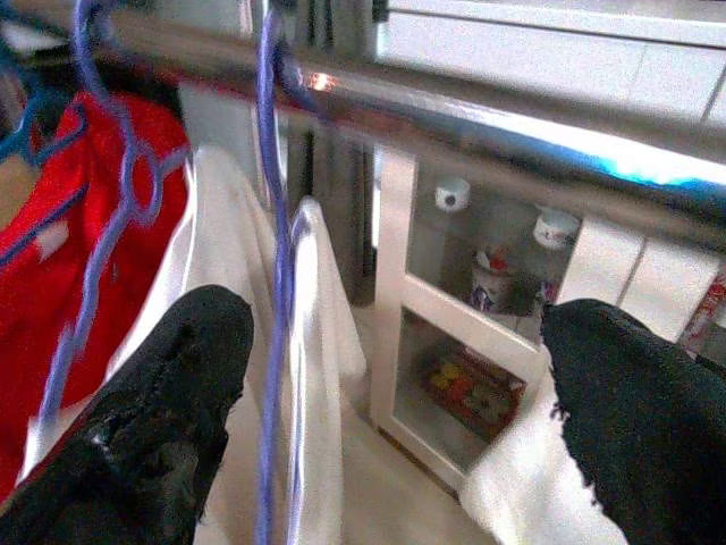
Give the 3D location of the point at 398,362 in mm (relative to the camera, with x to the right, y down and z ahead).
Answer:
(75, 183, 886)

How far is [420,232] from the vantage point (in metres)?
0.744

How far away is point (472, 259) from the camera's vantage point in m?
0.840

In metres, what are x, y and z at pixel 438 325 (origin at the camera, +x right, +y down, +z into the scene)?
(0.133, 0.098, 0.777)

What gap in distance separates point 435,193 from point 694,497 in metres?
0.677

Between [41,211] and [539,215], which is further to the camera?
[539,215]

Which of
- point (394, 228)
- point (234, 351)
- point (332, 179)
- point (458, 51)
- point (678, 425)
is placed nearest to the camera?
point (678, 425)

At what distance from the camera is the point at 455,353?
0.937m

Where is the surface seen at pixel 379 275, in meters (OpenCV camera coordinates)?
(0.035, 0.014, 0.805)

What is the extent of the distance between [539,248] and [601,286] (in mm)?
168

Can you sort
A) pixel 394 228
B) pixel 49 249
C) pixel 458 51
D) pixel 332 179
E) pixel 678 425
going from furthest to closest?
1. pixel 332 179
2. pixel 394 228
3. pixel 458 51
4. pixel 49 249
5. pixel 678 425

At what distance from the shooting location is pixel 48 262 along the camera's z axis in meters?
0.328

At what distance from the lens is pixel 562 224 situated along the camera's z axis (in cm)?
59.2

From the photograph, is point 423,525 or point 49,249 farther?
point 423,525

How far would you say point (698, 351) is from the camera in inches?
20.53

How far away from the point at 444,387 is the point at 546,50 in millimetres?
671

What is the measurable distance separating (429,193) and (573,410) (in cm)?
64.5

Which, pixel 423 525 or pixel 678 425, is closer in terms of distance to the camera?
pixel 678 425

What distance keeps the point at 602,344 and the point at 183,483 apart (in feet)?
0.238

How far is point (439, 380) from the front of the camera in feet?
3.095

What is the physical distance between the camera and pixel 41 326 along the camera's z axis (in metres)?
0.307

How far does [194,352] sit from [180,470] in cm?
1.9

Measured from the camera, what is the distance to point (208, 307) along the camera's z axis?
8.9 centimetres
